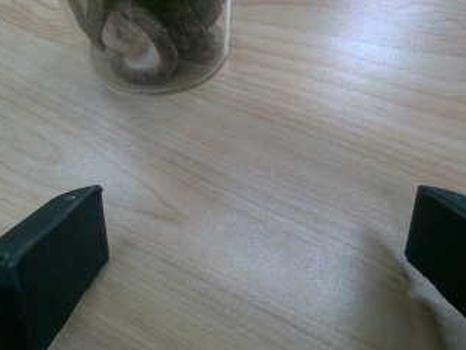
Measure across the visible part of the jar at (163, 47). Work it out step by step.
True span ≈ 5.7 cm
Edges: (85, 47), (227, 47)
Span in the image = 227 − 85 = 142 px
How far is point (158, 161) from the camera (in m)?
0.114
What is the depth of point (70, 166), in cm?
11.2
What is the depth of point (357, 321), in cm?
9.0
